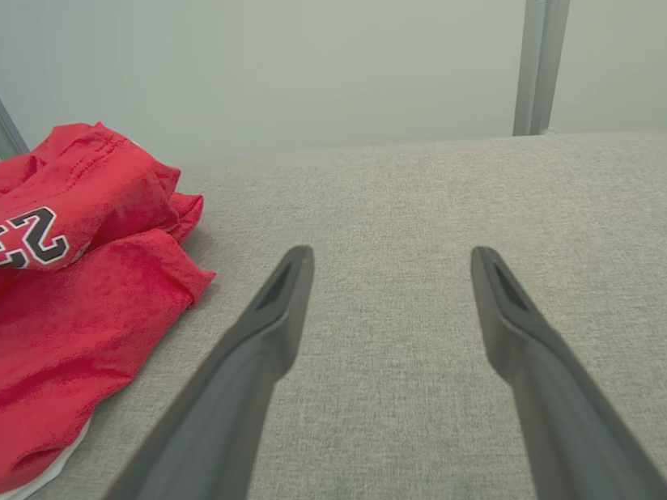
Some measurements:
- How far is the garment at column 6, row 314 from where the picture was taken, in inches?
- 8.0 in
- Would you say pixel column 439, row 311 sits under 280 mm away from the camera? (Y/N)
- Y
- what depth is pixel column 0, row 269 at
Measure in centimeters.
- 19.4 cm
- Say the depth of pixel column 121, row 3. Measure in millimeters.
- 654 mm
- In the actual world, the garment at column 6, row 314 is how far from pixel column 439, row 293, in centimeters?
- 22.1 cm
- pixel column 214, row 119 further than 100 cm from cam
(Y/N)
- N
